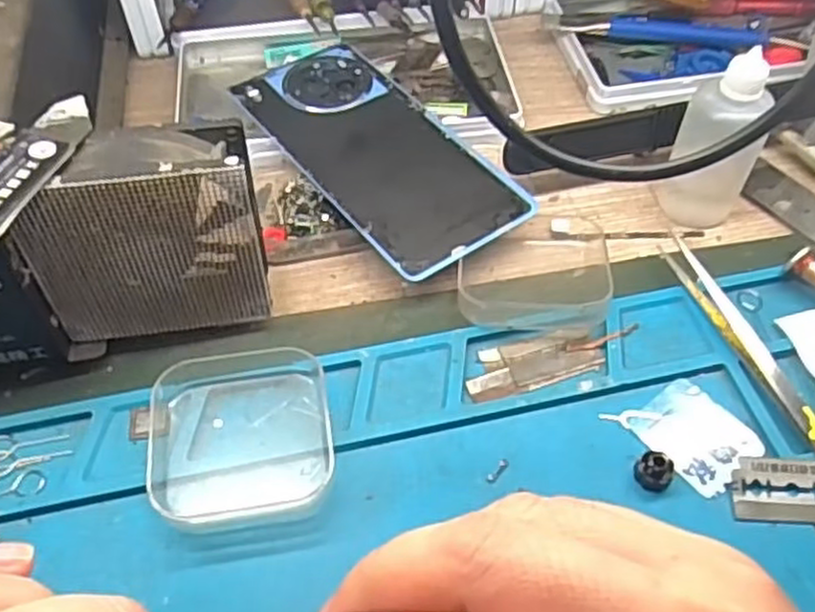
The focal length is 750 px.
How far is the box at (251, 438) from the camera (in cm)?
27.2
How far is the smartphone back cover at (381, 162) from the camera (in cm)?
35.6
